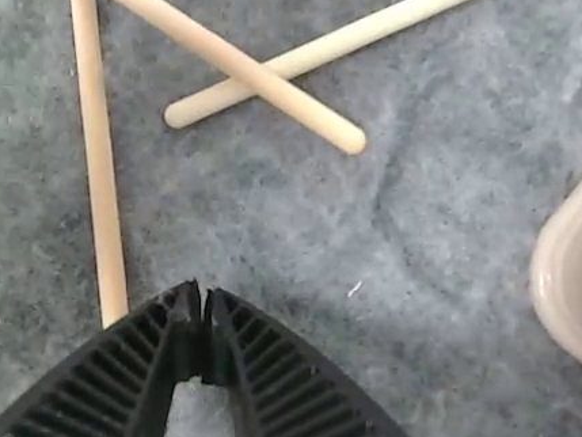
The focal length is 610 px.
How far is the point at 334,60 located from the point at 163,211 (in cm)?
5.2

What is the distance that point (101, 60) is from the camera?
0.140m

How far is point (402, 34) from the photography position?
0.470ft

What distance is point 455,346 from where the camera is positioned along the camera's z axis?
136 mm

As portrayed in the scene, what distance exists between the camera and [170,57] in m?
0.142

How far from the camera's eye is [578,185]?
0.140 metres

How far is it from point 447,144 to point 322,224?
0.033 meters

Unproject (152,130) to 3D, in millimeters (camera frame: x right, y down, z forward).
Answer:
(-32, -20, 140)

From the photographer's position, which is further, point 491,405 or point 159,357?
point 491,405

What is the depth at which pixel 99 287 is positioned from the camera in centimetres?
13.2

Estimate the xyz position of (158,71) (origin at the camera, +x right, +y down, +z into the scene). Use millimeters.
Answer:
(-31, -35, 141)

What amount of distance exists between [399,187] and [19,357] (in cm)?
9.2

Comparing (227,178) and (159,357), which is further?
(227,178)

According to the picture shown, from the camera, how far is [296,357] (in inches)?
4.09

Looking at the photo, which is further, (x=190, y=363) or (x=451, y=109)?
(x=451, y=109)

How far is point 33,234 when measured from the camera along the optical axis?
5.33 inches

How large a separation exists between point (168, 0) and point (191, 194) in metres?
0.047

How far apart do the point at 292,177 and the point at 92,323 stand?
0.180 feet

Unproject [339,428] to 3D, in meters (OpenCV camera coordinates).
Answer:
(0.007, 0.030, 0.090)

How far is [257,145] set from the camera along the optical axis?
14.0 cm
